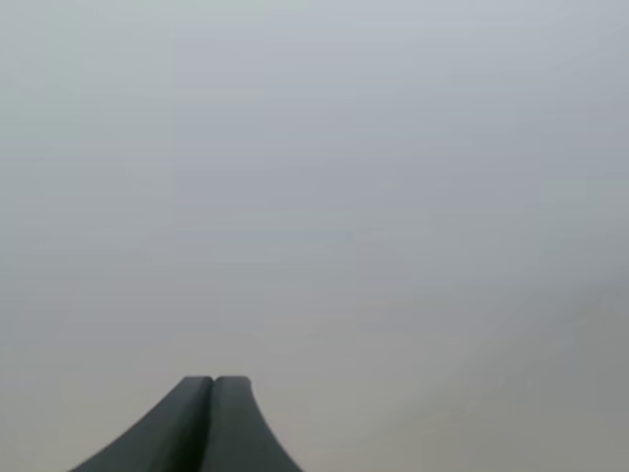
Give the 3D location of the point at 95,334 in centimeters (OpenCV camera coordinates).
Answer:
(-20.8, 9.4, 51.3)

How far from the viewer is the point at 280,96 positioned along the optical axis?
0.466 m

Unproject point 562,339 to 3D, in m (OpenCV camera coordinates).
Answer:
(0.218, 0.092, 0.502)

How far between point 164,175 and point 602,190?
36.9cm

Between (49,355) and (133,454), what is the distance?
19.82 inches

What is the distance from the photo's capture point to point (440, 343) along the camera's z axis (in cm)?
50.6

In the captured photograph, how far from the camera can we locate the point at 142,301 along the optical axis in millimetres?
505

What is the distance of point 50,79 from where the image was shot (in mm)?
465

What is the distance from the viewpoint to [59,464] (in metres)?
0.542

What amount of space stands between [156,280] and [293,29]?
9.70 inches

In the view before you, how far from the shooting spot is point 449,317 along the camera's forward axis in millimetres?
501

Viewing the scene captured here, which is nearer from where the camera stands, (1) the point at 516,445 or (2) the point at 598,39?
(2) the point at 598,39

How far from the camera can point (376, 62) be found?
0.460m

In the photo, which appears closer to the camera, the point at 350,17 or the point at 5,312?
the point at 350,17

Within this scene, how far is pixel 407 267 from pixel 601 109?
19.8 centimetres

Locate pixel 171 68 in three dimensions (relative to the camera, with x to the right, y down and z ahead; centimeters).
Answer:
(-12.0, -14.0, 46.2)

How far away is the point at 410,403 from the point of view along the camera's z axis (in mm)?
518

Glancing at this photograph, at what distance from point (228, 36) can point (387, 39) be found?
12.8 cm

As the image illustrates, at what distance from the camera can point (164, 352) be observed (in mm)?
515

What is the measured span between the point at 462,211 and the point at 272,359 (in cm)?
21.4

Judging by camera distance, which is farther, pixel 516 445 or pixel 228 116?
pixel 516 445
